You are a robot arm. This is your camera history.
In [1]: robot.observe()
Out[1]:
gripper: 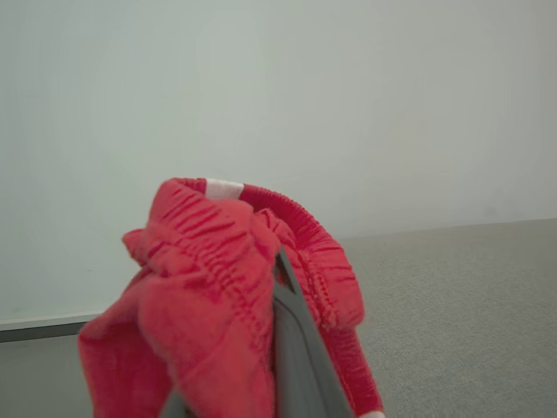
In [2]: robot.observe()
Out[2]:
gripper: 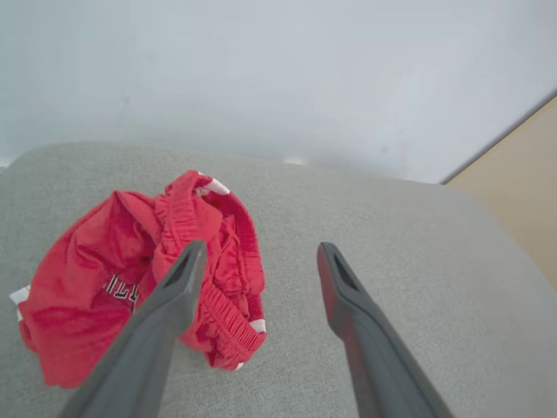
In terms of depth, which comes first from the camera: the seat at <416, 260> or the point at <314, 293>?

the point at <314, 293>

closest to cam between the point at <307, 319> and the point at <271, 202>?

the point at <307, 319>

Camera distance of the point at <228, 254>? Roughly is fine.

approximately 6 inches

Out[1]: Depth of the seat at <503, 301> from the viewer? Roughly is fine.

approximately 13 inches

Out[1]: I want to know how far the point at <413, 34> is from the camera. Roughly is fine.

approximately 27 inches

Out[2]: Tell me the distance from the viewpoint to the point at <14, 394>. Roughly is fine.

approximately 6 inches

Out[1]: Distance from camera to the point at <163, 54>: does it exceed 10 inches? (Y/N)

Y

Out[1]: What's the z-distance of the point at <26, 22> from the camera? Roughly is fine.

approximately 20 inches

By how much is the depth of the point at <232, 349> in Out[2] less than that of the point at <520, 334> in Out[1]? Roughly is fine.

6 inches

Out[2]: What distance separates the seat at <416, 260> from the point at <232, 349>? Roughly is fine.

approximately 12 inches

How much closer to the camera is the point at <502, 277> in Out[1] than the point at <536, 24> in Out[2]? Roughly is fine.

9 inches

